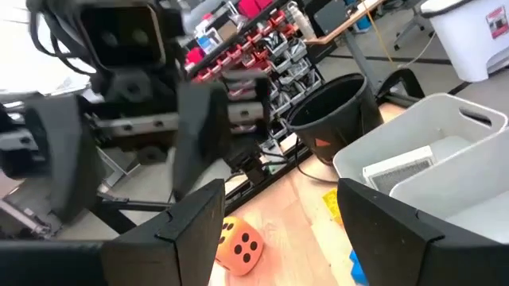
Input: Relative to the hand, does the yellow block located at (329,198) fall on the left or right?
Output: right
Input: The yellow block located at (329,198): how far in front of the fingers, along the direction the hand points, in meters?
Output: 0.298
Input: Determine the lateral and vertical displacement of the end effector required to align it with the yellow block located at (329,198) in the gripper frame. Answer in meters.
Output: right 0.121; down 0.194
